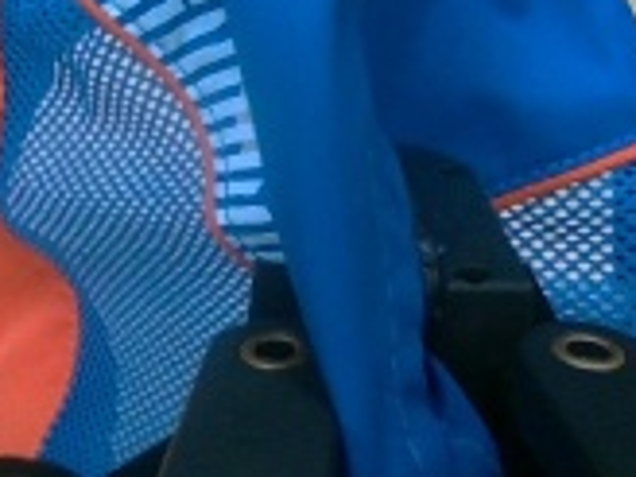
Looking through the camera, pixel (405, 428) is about 71 mm away.
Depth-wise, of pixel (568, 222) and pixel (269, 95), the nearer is pixel (269, 95).
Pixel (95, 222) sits 114 mm from the camera.
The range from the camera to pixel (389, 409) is 70 mm.
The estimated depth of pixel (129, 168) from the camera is 110 mm.
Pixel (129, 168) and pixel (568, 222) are 61 mm apart.
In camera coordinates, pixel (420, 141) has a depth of 119 mm.
